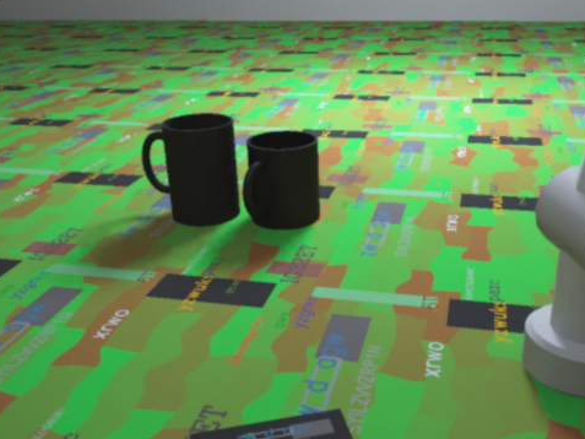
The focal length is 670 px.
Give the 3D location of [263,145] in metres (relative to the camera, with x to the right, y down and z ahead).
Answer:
(-0.033, -0.084, 0.770)

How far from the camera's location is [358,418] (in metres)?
0.441

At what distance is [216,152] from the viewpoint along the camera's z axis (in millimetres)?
729

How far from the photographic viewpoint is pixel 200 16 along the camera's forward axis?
2.678 meters

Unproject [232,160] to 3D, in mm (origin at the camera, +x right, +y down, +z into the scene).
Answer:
(-66, -66, 751)

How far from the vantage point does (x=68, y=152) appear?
1.044 meters

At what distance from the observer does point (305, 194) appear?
2.392ft

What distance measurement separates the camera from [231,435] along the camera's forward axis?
391 millimetres

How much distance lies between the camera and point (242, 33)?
2278 mm

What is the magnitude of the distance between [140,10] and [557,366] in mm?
2590

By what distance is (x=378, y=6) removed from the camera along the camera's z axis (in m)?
2.485

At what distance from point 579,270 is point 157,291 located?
0.363m

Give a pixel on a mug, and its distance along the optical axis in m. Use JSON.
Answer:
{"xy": [198, 168], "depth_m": 0.729}

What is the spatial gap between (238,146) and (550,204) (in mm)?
657
